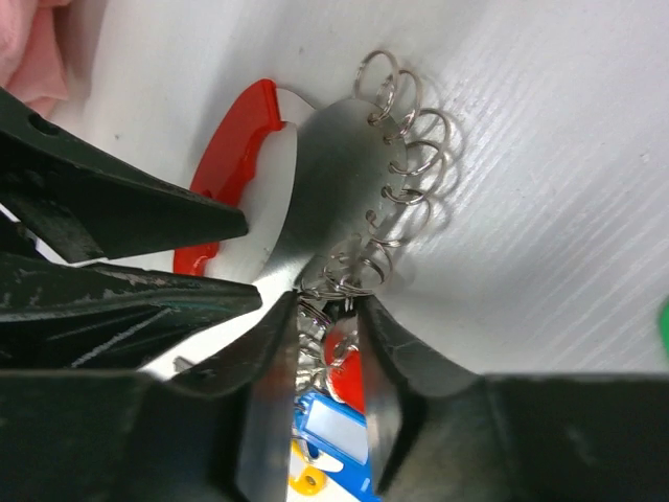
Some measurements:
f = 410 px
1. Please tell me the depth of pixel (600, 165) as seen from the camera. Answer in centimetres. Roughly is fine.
11 cm
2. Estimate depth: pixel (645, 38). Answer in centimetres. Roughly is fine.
10 cm
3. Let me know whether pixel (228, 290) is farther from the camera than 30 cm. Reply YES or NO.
NO
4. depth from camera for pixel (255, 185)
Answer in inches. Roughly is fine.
7 in
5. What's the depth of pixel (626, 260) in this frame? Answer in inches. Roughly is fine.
4 in
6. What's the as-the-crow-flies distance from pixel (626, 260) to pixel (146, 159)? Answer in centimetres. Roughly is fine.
21 cm
